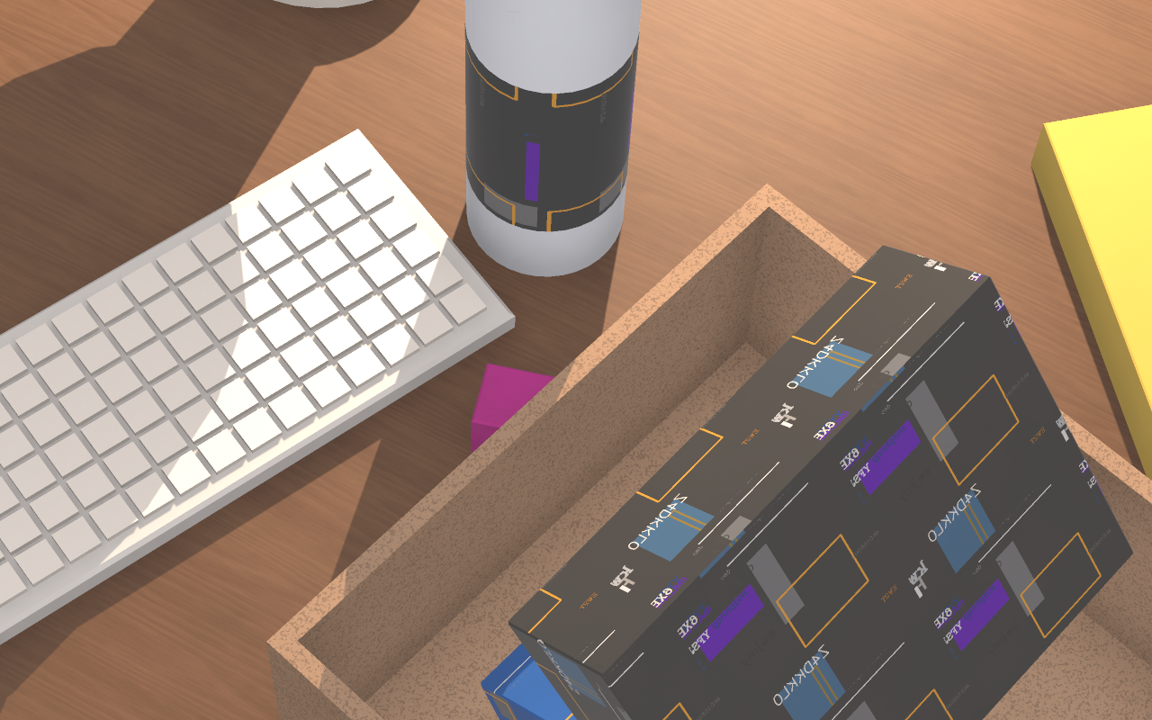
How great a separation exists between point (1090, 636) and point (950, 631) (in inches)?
7.18

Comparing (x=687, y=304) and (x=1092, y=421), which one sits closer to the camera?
(x=687, y=304)

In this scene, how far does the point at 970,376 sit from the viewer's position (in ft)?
3.340

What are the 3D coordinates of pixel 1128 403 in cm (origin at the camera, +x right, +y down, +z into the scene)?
(25.5, 2.0, 125.4)

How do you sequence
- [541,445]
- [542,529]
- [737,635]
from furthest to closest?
1. [542,529]
2. [541,445]
3. [737,635]

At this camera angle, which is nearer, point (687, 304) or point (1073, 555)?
point (1073, 555)

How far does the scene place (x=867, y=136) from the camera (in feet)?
4.390

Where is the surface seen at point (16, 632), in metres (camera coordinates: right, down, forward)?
(-0.245, 0.119, 1.188)

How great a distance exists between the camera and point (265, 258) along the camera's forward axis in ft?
4.173

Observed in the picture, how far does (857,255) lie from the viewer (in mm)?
1161

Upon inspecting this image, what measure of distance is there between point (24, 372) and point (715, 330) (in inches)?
12.45

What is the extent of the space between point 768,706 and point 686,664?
46 millimetres

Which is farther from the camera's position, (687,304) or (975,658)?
(687,304)

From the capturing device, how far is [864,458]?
996mm

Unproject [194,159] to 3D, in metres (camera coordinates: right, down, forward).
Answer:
(-0.185, -0.097, 1.319)

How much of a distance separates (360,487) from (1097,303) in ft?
1.165

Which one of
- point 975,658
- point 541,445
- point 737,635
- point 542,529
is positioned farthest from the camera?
point 542,529

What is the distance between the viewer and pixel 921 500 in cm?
101.8

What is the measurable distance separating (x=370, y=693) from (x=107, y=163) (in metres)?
0.311

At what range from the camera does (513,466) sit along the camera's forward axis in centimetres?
113.1

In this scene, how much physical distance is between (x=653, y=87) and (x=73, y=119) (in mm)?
286

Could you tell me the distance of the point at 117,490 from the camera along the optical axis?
1213 mm

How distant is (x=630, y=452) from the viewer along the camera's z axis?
1.243m
